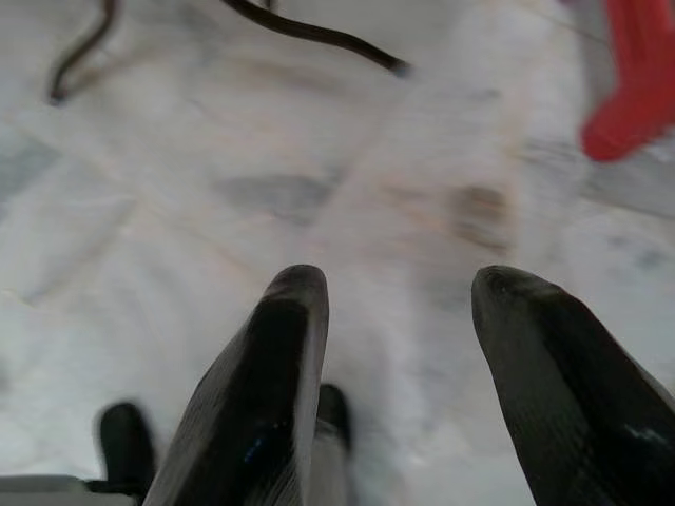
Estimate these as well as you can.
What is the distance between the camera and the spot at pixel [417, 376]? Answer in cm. Around 60.5 cm.
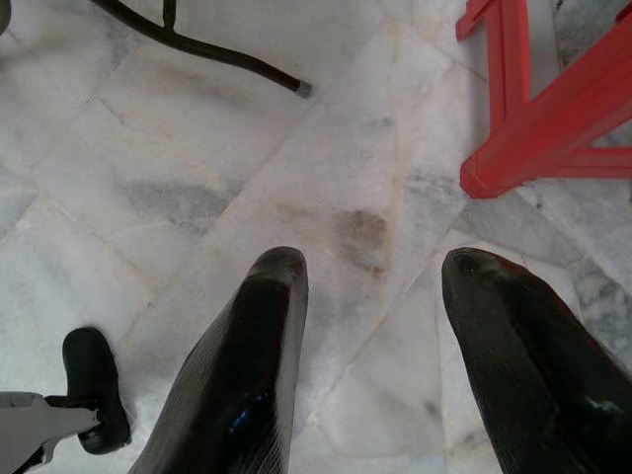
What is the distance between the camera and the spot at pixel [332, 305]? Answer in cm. Around 66.3 cm.
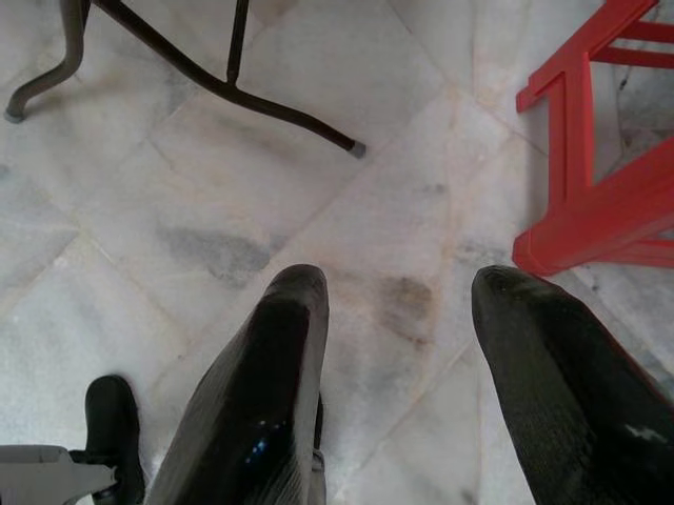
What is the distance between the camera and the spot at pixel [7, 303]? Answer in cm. Around 69.4 cm.
